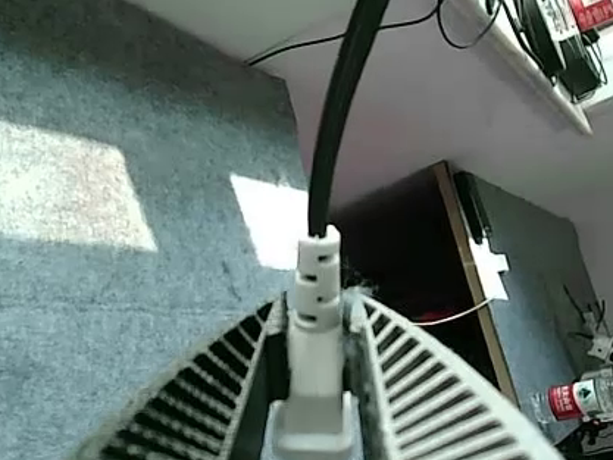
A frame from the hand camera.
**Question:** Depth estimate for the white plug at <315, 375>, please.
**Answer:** 12.5 cm

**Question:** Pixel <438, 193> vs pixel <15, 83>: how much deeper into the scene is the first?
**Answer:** 87.6 cm

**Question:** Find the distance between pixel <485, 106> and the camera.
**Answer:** 106.4 cm

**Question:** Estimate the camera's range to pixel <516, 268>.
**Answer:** 140.6 cm

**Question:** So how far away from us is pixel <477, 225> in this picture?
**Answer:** 128.9 cm

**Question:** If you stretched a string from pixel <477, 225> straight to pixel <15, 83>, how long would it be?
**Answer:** 96.6 cm

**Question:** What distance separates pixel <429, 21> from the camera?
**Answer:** 77.9 cm

